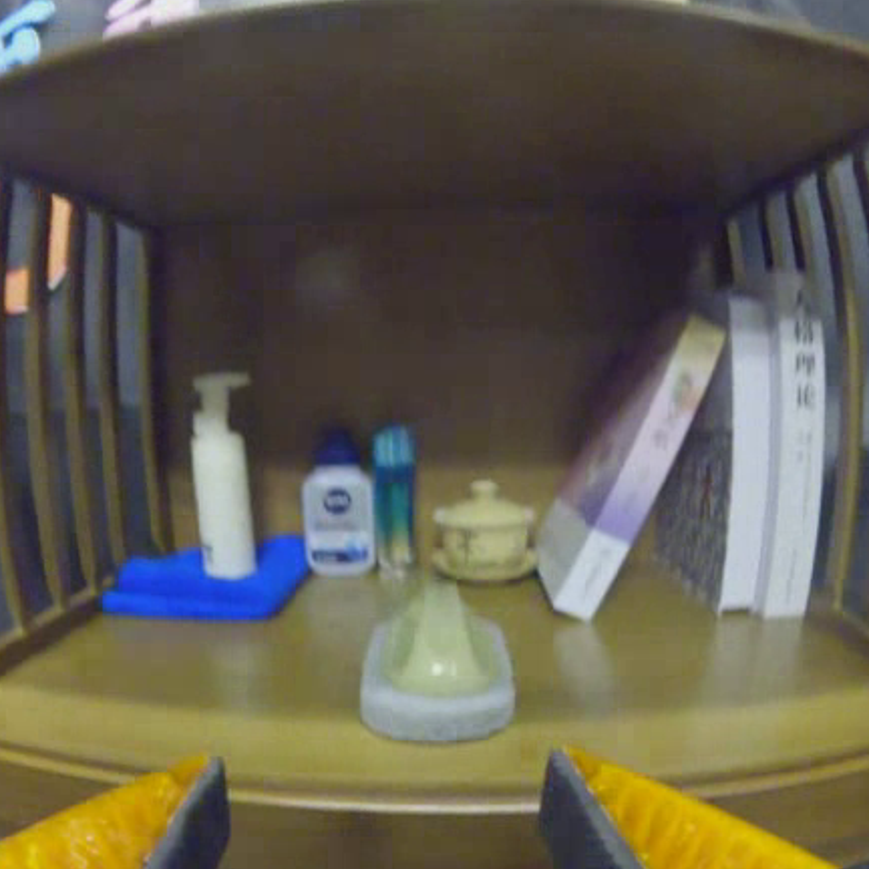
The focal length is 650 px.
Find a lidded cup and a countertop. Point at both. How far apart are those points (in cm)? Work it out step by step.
Lidded cup: pixel (483, 536), depth ≈ 48.7 cm
Countertop: pixel (280, 721), depth ≈ 29.7 cm
Offset in the image plane ≈ 15.8 cm
Depth offset = 48.7 − 29.7 = 19.0 cm
Straight-line distance = √(offset in the image plane² + depth offset²) = √(15.8² + 19.0²) = 24.7 cm
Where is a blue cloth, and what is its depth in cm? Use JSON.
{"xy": [206, 586], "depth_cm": 45.3}
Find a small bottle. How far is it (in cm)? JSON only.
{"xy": [338, 517], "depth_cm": 53.6}
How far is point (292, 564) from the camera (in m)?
0.522
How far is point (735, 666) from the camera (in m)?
0.319
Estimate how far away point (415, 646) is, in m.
0.291
